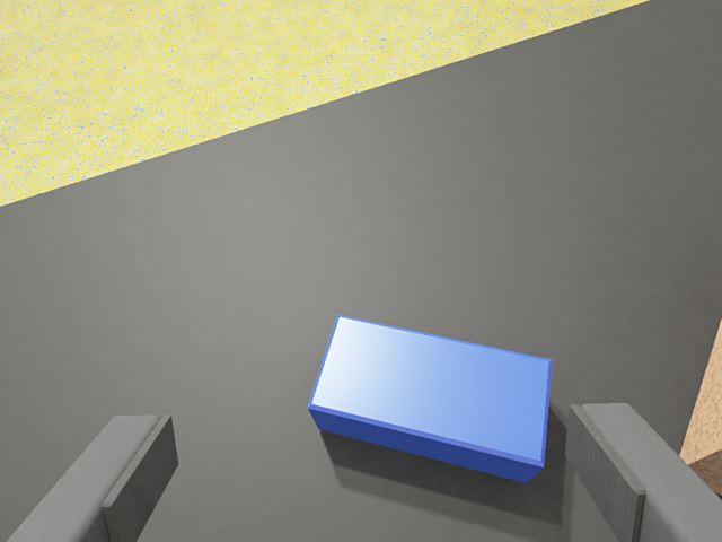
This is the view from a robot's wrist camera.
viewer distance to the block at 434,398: 174 mm
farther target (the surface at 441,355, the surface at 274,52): the surface at 274,52
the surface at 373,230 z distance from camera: 251 mm
